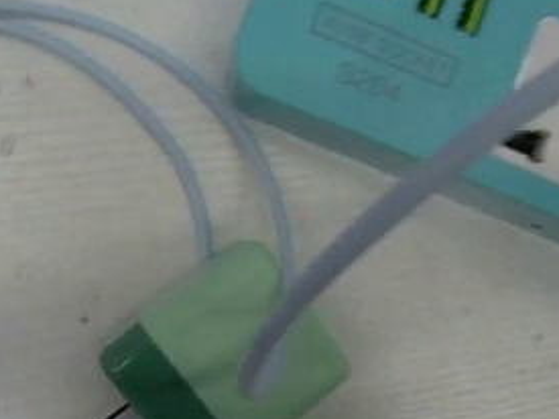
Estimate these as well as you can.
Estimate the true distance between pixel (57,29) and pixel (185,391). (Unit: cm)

The straight-line distance between pixel (57,29) and pixel (185,391) is 9.3 centimeters.

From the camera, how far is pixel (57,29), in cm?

The range from the camera to pixel (57,29) is 20.1 centimeters.

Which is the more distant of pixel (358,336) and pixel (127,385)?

Between pixel (127,385) and pixel (358,336), the one that lies farther from the camera is pixel (358,336).

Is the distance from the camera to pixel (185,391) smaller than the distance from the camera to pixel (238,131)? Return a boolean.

True

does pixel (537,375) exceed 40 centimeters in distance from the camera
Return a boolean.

False

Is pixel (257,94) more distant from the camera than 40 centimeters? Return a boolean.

False

